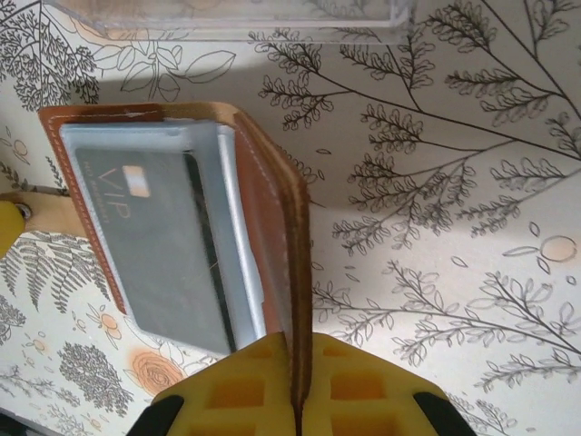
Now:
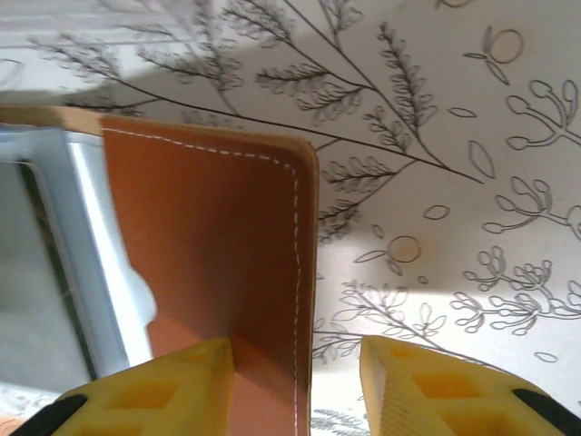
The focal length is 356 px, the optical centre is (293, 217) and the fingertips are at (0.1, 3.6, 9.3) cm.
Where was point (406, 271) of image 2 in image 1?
[554, 269]
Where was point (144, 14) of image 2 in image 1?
[356, 19]
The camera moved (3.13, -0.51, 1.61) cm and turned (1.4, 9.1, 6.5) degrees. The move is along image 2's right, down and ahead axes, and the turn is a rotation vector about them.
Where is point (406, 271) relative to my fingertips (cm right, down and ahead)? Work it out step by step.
Match in image 1: (554, 269)
Lens distortion: small
Corrected for the turn = (554, 269) rotated by (-1.4, -9.1, -6.5) degrees = (480, 248)
Parallax in x = 480 - 406 = 74 px
Pixels from centre = 480 - 293 = 187 px
Depth = (focal length * move right - pixels from centre * move ahead) / parallax = (356 * 3.13 - 187 * 1.61) / 74 = (1114.28 - 301.07) / 74 = 813.21 / 74 = 11.0 cm
Right of the camera = (x - centre x) * depth / focal length = (406 - 293) * 11.0 / 356 = 3.5 cm
Down from the camera = (y - centre y) * depth / focal length = (271 - 217) * 11.0 / 356 = 1.7 cm
Offset = (right, down, depth) - fingertips = (3.5, 1.7, 11.0) - (0.1, 3.6, 9.3) = (3.4, -1.9, 1.7) cm
Between the fingers? no
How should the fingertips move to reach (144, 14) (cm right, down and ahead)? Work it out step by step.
Match in image 1: (356, 19)
Lens distortion: small
Corrected for the turn = (356, 19) rotated by (-1.4, -9.1, -6.5) degrees = (277, 30)
Parallax in x = 277 - 144 = 133 px
Pixels from centre = 277 - 293 = -16 px
Depth = (focal length * move right - pixels from centre * move ahead) / parallax = (356 * 3.13 - (-16) * 1.61) / 133 = (1114.28 - (-25.76)) / 133 = 1140.04 / 133 = 8.6 cm
Right of the camera = (x - centre x) * depth / focal length = (144 - 293) * 8.6 / 356 = -3.6 cm
Down from the camera = (y - centre y) * depth / focal length = (14 - 217) * 8.6 / 356 = -4.9 cm
Offset = (right, down, depth) - fingertips = (-3.6, -4.9, 8.6) - (0.1, 3.6, 9.3) = (-3.7, -8.5, -0.7) cm
Between the fingers? no
